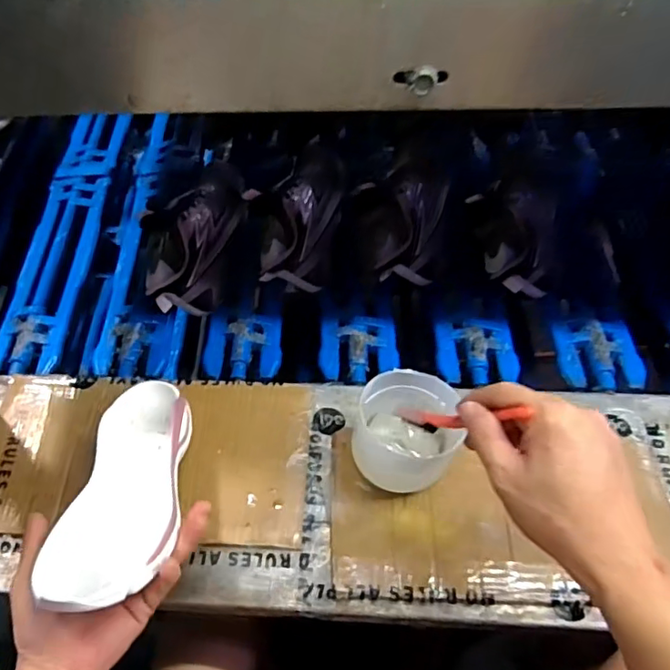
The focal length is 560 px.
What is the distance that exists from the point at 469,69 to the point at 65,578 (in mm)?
437

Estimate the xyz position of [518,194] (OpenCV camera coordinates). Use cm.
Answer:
(22.6, -17.4, 76.4)

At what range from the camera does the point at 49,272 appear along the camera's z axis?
0.749m

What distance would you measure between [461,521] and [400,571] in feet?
0.261

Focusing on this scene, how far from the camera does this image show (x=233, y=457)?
1.805 ft

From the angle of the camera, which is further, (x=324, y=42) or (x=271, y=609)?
(x=271, y=609)

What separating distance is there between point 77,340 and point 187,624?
493mm

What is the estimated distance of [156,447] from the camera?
0.501 meters

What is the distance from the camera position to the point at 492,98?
40.3 centimetres

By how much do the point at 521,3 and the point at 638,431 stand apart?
42.6cm

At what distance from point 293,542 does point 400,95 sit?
0.378 metres

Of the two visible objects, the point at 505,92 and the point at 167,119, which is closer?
the point at 505,92

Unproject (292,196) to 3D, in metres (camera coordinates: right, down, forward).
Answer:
(-0.058, -0.176, 0.737)

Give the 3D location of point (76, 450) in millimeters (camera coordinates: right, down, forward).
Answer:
(-268, 120, 545)

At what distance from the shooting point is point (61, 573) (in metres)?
0.372

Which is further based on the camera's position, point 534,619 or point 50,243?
point 50,243

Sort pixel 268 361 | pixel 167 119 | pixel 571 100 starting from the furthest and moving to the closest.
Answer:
pixel 167 119, pixel 268 361, pixel 571 100

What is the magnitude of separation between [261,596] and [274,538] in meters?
0.053

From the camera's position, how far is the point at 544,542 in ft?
1.078

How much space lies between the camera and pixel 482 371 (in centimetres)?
67.0

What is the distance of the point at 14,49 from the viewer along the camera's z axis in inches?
13.77

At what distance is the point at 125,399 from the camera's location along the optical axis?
534 mm

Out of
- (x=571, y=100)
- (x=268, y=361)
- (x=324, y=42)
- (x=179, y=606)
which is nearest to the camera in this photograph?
(x=324, y=42)
